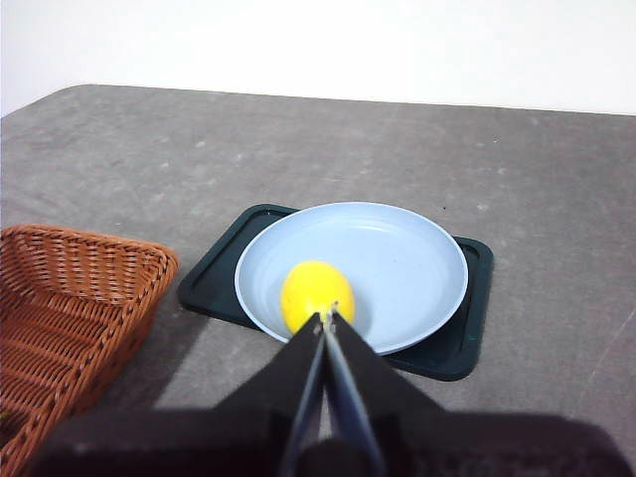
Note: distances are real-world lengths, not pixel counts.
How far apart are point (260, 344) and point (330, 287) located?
0.086 m

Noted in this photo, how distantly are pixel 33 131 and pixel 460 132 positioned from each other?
70.8 cm

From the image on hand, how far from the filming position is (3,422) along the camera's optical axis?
31.4 cm

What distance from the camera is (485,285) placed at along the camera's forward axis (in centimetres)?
39.6

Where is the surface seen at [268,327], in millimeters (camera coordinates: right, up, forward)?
(-44, -69, 343)

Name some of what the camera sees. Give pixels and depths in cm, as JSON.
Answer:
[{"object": "black tray", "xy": [459, 349], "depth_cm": 34.6}, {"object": "plate", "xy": [397, 258], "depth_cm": 42.2}, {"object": "lemon", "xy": [316, 292], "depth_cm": 32.9}]

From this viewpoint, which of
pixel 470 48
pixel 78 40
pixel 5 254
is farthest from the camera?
pixel 78 40

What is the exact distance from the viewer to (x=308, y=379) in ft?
0.299

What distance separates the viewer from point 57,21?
86.9 cm

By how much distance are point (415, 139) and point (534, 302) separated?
1.076 ft

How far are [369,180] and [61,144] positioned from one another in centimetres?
50.9

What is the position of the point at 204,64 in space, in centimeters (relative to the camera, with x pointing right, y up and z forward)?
(-22.3, 31.7, 82.4)

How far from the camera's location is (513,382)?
0.326 metres

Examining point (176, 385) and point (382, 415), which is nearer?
point (382, 415)

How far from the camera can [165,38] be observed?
0.818m

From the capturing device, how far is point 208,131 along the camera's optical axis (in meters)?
0.716

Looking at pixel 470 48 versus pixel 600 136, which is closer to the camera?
pixel 600 136

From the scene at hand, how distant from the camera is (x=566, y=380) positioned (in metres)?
0.324
